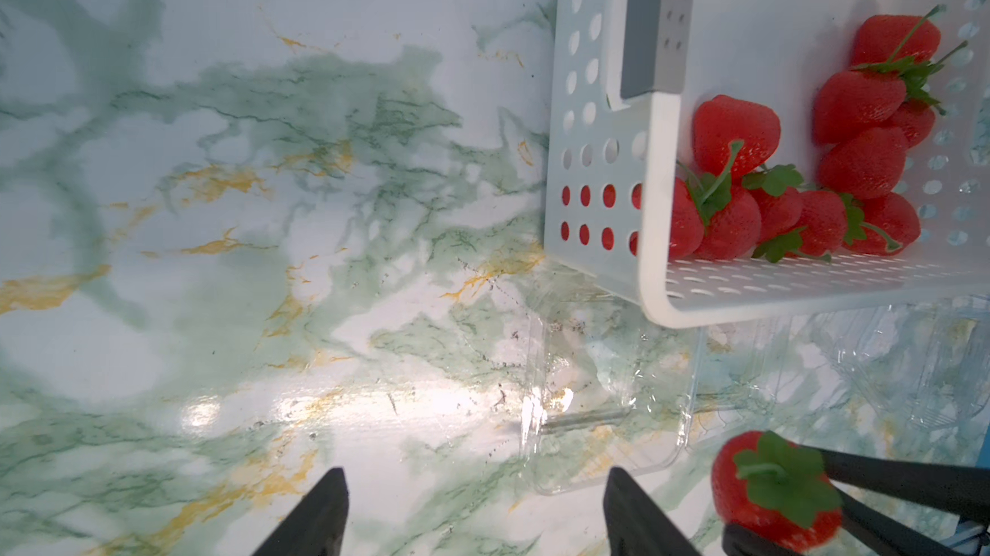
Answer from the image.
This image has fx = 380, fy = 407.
1. How far in front of the tool tip does the strawberry @ x=774, y=493 sit along the gripper's pointing direction, ignoring sideways offset, in millimeters?
~27 millimeters.
2. What's the left-right separation from the fingertips to the white basket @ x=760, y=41, in millimeters?
Right: 173 millimeters.
3. How far do I need to slide sideways to line up with the strawberry @ x=774, y=493, in millimeters?
Right: 112 millimeters.
